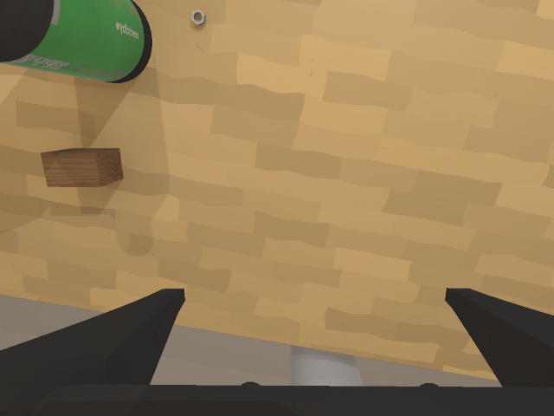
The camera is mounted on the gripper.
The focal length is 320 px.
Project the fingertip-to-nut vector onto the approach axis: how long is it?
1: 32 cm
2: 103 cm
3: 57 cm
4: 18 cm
4

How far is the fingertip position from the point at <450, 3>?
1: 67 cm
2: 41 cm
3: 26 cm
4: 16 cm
3

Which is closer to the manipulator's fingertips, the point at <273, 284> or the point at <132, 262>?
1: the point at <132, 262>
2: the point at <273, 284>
2

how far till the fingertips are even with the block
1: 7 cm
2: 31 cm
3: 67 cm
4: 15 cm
4

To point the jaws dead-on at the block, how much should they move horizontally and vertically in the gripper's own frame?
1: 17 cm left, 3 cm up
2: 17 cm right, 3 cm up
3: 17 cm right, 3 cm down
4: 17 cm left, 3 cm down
1

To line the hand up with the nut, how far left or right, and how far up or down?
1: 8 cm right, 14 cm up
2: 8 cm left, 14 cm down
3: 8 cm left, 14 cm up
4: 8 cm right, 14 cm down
3

